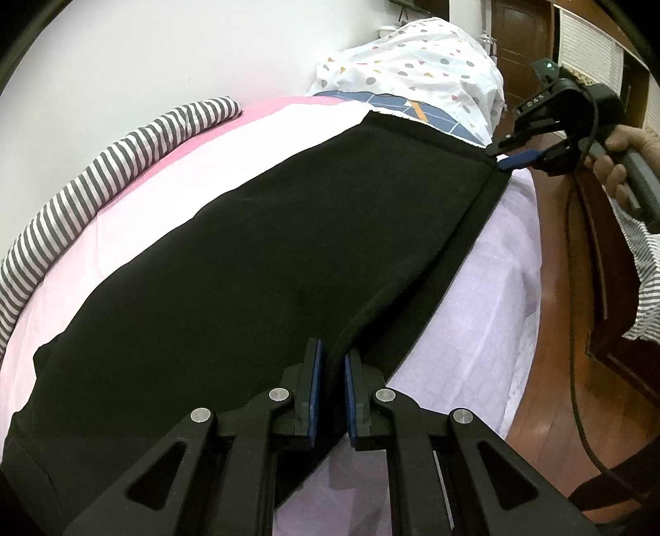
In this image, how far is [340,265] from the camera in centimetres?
15.3

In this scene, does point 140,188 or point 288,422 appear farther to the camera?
point 140,188

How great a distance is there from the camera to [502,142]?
0.204 metres

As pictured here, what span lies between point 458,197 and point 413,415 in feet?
0.632

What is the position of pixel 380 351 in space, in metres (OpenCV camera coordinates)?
(0.024, 0.036, 0.123)

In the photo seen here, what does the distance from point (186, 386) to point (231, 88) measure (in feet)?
2.263

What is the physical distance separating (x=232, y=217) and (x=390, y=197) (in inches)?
5.03

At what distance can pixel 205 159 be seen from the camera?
1.017ft

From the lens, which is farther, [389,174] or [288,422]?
[389,174]

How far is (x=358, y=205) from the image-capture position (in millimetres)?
192

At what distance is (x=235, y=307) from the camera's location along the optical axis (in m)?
0.139

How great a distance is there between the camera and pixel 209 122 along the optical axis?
0.390 meters

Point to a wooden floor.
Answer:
[549, 371]

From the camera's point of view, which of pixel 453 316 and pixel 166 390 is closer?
pixel 166 390

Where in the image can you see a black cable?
(571,330)

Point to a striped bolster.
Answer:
(103,173)

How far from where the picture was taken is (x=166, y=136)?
0.335 meters

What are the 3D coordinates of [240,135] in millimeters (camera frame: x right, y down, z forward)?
(-154, -241, 357)

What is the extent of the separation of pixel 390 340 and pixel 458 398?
5.0 cm

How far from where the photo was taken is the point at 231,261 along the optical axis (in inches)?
6.27
